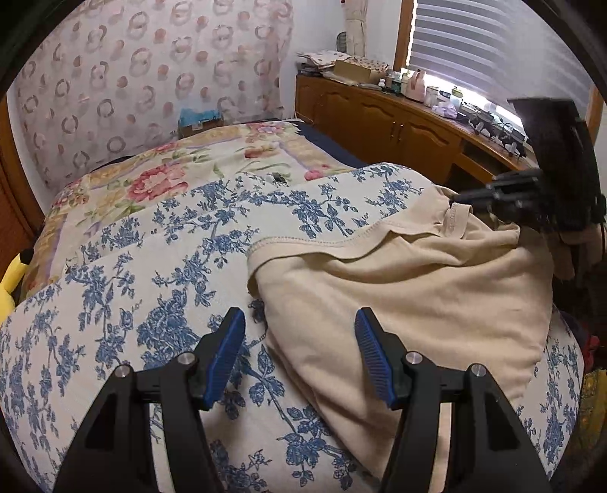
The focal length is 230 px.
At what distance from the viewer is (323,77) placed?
146.0 cm

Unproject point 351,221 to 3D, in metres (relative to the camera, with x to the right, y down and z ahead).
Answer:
(0.049, -0.030, 0.225)

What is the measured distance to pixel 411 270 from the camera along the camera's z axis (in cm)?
13.4

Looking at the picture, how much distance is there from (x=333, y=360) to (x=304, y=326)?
23 mm

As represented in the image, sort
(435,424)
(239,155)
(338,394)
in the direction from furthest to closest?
1. (239,155)
2. (338,394)
3. (435,424)

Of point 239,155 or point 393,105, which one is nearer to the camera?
point 239,155

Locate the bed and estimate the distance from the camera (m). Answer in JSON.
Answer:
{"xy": [159, 265], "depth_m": 0.174}

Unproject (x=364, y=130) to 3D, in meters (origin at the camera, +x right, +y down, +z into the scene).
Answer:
(0.419, -0.813, 1.370)

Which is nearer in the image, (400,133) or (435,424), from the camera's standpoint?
(435,424)

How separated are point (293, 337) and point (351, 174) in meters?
0.231

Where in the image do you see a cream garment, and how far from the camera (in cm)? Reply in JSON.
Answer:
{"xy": [410, 288], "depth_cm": 12.8}

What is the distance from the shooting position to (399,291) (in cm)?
12.8

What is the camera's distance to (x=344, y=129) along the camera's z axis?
4.970 feet

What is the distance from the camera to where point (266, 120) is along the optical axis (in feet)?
5.699

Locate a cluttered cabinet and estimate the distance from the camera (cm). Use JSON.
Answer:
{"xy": [387, 121], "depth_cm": 118.2}

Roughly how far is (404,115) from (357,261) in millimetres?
1333

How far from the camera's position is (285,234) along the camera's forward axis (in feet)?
0.677

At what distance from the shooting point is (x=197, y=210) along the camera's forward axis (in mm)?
450

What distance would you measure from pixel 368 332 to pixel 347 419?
1.94 inches

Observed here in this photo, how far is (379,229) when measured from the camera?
150 millimetres
